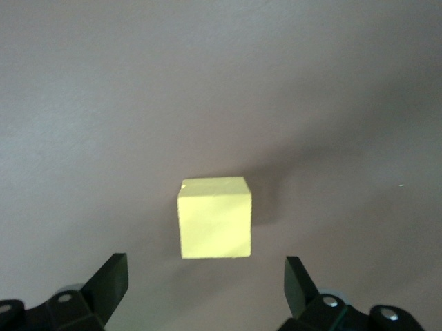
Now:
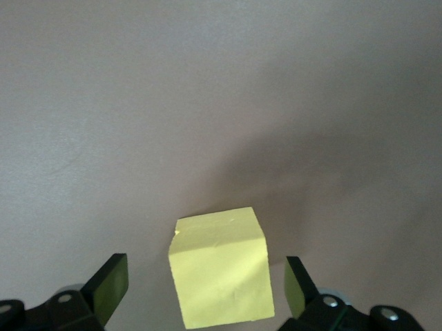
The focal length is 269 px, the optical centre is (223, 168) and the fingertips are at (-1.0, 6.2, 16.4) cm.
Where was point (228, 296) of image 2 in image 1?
[218, 235]
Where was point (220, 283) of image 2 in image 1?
[213, 224]
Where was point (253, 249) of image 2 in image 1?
[241, 201]
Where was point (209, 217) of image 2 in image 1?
[209, 180]
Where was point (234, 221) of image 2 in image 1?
[229, 183]
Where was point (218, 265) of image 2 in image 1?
[214, 210]
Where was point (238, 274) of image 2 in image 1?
[227, 219]
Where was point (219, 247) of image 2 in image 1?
[216, 197]
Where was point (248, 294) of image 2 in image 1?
[232, 236]
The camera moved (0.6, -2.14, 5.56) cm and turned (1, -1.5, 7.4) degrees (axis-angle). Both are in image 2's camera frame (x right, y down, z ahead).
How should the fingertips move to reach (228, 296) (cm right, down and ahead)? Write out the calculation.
Match in image 1: (218, 235)
Lens distortion: small
With the camera's turn undone = (218, 235) rotated by (-1, 1.5, -7.4) degrees = (234, 240)
Disparity in y = 240 - 296 = -56 px
Pixels from centre = 240 - 168 = 72 px
Depth = (focal length · move down - pixels from centre · move ahead) / disparity = (269 · (-2.14) - 72 · 5.56) / (-56) = (-575.66 - 400.32) / (-56) = -975.98 / (-56) = 17.4 cm
Right of the camera = (x - centre x) · depth / focal length = (228 - 223) · 17.4 / 269 = 0.3 cm
Down from the camera = (y - centre y) · depth / focal length = (296 - 168) · 17.4 / 269 = 8.3 cm
From the fingertips = (right, down, depth) - fingertips = (0.3, 8.3, 17.4) - (-1.0, 6.2, 16.4) = (1.3, 2.1, 1.0) cm
Between the fingers? no
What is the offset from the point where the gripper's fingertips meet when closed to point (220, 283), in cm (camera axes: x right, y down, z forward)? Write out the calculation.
Match in image 1: (213, 224)
Lens distortion: small
With the camera's turn undone = (213, 224) rotated by (-1, 1.5, -7.4) degrees = (228, 229)
Disparity in y = 229 - 283 = -54 px
Pixels from centre = 229 - 168 = 61 px
Depth = (focal length · move down - pixels from centre · move ahead) / disparity = (269 · (-2.14) - 61 · 5.56) / (-54) = (-575.66 - 339.16) / (-54) = -914.82 / (-54) = 16.9 cm
Right of the camera = (x - centre x) · depth / focal length = (220 - 223) · 16.9 / 269 = -0.2 cm
Down from the camera = (y - centre y) · depth / focal length = (283 - 168) · 16.9 / 269 = 7.2 cm
From the fingertips = (right, down, depth) - fingertips = (-0.2, 7.2, 16.9) - (-1.0, 6.2, 16.4) = (0.8, 1.0, 0.5) cm
Between the fingers? maybe
